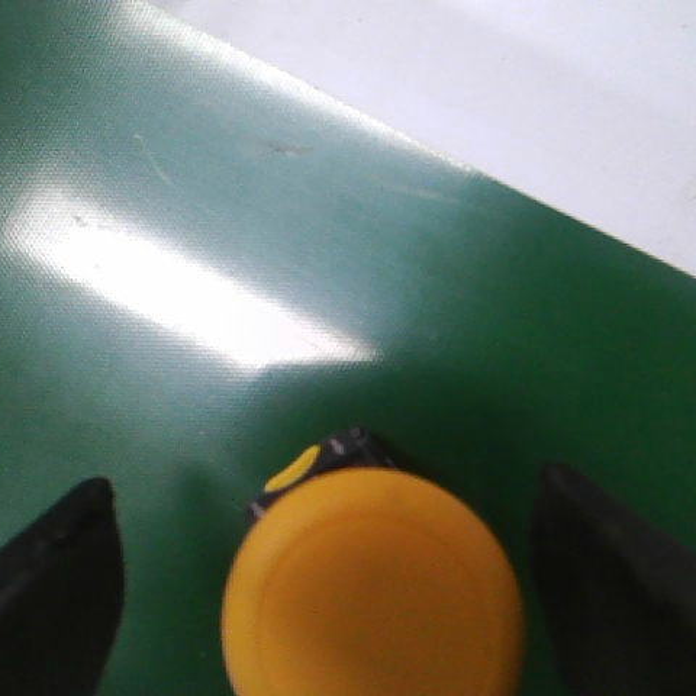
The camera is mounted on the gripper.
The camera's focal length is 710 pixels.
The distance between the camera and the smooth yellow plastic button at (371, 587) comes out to 9.7 centimetres.
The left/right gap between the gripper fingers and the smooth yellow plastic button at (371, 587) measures 0.4 centimetres to the right.
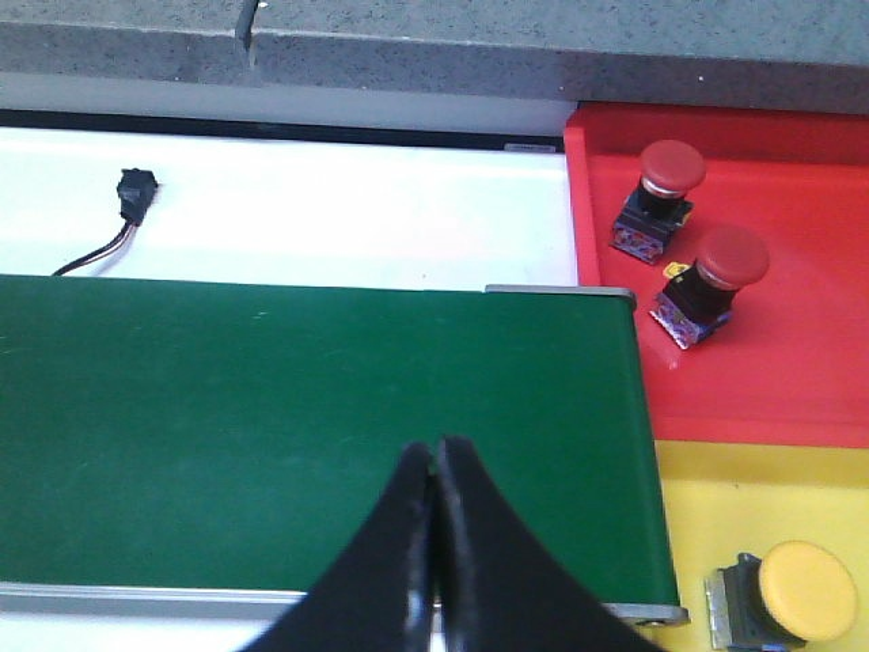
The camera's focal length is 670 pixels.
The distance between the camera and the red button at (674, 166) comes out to 38.4 centimetres.
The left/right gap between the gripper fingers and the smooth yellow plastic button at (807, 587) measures 14.4 centimetres to the right.
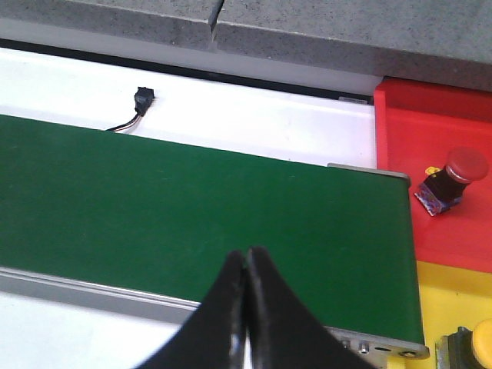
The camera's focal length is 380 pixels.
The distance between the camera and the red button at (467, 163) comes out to 36.4 centimetres.
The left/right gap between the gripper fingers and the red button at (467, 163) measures 20.8 centimetres to the right.
